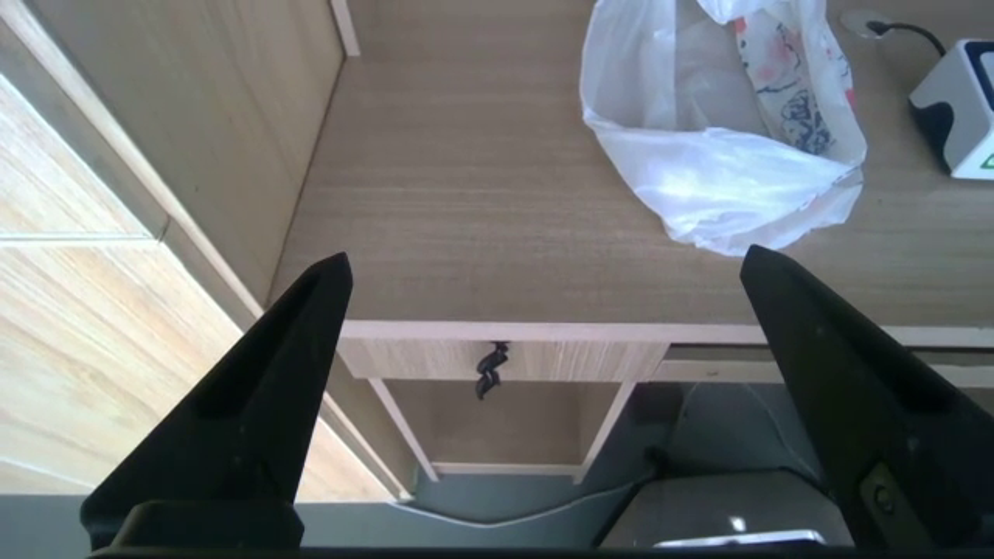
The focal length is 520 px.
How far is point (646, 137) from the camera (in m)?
0.397
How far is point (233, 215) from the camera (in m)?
0.350
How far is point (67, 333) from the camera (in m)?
0.383
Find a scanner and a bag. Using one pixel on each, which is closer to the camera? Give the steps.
Scanner: at (960, 107), depth ≈ 45.0 cm
Bag: at (722, 115), depth ≈ 50.5 cm
Compare the depths: 45.0 < 50.5
Closer to the camera: scanner
